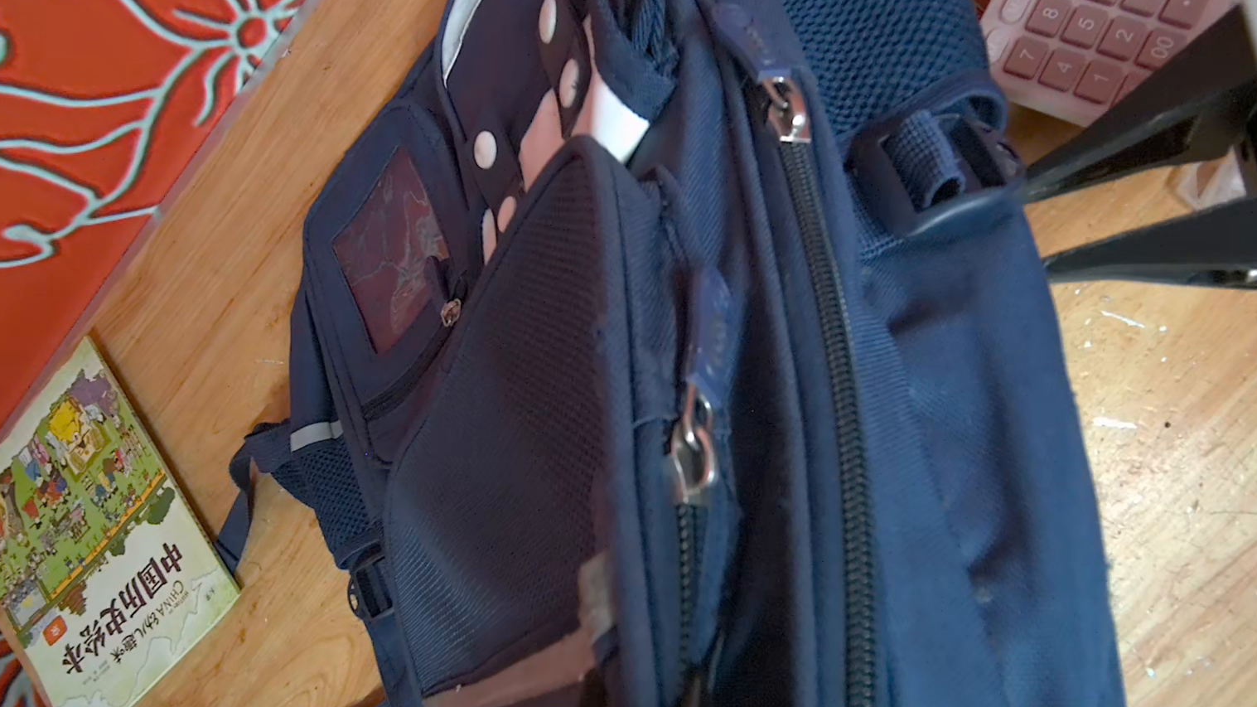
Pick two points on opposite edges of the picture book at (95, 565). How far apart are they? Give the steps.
Actual size ~ 23.7 cm
Opposite edges: (13, 427), (161, 676)
Apparent size = sqrt((161 - 13)**2 + (676 - 427)**2) = 290 px
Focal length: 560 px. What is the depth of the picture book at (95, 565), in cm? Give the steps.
Depth = focal length * actual size / apparent size = 560 * 23.7 / 290 = 45.8 cm
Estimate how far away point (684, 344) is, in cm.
10.7
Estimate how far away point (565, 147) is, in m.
0.123
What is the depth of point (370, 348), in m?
0.314
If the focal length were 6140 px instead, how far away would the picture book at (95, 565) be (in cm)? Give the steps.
Depth = focal length * actual size / apparent size = 6140 * 23.7 / 290 = 501.8 cm
